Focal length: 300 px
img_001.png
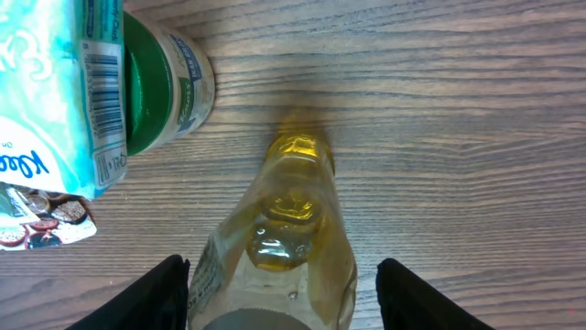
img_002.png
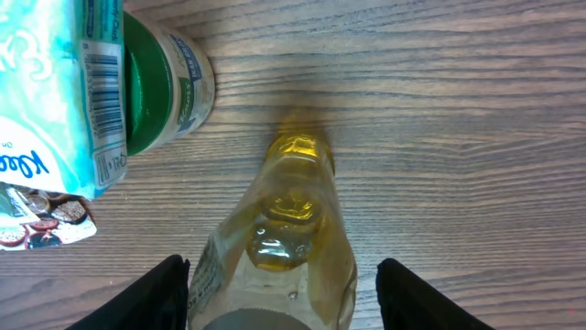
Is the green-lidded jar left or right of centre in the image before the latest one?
left

